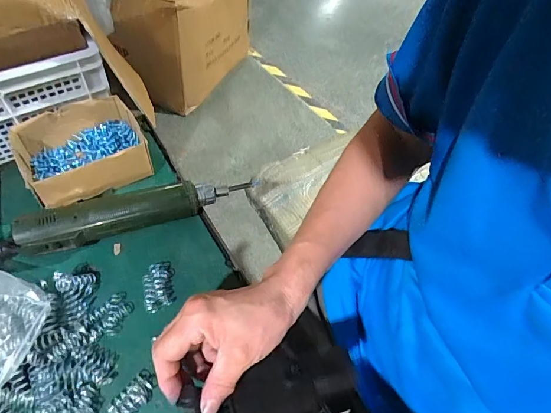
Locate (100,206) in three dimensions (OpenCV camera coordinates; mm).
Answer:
(-180, 0, 394)

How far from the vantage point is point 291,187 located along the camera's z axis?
2.136ft

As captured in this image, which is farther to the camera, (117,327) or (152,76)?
(152,76)

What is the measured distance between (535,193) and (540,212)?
1.1 centimetres

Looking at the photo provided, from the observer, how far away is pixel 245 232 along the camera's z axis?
1244 millimetres

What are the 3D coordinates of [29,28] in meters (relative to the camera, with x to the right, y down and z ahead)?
(-0.434, -0.315, 0.666)

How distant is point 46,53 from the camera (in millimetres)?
733

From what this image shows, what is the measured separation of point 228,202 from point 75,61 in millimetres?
614

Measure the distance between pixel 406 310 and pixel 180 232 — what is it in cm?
24.2

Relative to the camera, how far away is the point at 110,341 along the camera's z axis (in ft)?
1.174

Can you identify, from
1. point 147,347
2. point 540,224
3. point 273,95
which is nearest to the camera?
point 540,224

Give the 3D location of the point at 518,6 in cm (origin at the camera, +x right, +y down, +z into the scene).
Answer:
(13.0, -10.7, 21.8)

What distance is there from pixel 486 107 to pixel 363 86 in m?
1.406

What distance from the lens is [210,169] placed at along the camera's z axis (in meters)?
1.257

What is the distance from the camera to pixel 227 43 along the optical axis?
1.445 m

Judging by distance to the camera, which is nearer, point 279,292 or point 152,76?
point 279,292

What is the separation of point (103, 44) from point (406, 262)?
3.479 feet

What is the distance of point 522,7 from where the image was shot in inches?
8.51

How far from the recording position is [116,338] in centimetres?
36.1

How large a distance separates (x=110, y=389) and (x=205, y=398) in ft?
0.329

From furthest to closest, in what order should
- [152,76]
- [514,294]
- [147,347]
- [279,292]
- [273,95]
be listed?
[273,95], [152,76], [147,347], [279,292], [514,294]

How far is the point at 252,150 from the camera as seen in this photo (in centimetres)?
145.0

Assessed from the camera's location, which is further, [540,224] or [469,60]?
[469,60]
